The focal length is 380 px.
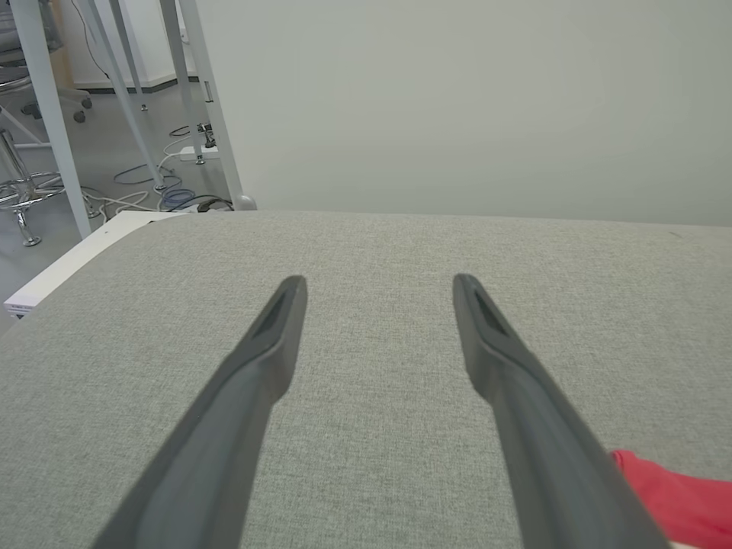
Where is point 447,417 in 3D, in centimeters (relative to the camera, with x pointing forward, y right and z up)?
(22.3, 4.8, -8.5)

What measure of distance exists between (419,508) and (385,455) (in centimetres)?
3.1

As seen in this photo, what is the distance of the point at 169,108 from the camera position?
231.2 cm

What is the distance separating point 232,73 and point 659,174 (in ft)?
2.300

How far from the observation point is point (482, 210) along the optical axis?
66.1cm

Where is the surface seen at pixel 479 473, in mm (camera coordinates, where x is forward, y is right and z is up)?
(199, 60, -106)

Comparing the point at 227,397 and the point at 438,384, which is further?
the point at 438,384

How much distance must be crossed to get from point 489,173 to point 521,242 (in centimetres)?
28.5

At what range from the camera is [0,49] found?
1.839 meters

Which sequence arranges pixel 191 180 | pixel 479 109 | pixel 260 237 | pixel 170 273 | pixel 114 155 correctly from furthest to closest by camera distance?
1. pixel 114 155
2. pixel 191 180
3. pixel 479 109
4. pixel 260 237
5. pixel 170 273

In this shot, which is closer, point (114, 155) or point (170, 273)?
point (170, 273)

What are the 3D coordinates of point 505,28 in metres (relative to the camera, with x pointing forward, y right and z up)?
(0.479, 0.187, 0.331)

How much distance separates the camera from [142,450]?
21.6 cm

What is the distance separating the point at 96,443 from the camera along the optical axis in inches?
8.72

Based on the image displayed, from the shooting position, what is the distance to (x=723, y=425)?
0.210 meters

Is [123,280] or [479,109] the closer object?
[123,280]

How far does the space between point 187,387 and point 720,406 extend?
1.104ft

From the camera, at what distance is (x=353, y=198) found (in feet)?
2.297

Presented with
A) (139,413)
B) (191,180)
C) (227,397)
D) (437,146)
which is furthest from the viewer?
(191,180)

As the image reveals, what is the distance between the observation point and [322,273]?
1.107 ft

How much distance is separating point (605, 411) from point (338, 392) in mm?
162

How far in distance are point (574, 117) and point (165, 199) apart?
129.0 centimetres

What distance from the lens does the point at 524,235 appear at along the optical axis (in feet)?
1.257
